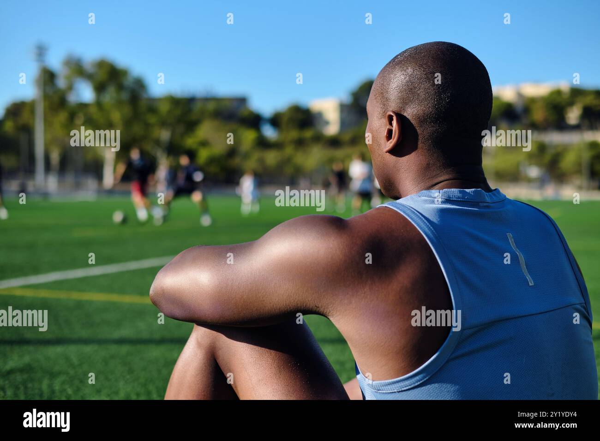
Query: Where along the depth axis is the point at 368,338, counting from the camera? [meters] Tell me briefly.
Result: Maybe 1.65 m.
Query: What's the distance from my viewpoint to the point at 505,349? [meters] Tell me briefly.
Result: It's roughly 1.67 m from the lens.
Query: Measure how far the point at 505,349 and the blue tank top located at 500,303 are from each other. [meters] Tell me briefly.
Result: About 0.09 m.
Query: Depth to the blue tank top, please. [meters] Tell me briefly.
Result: About 1.65 m from the camera.
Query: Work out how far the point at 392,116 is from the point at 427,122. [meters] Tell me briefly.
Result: They're about 0.07 m apart.
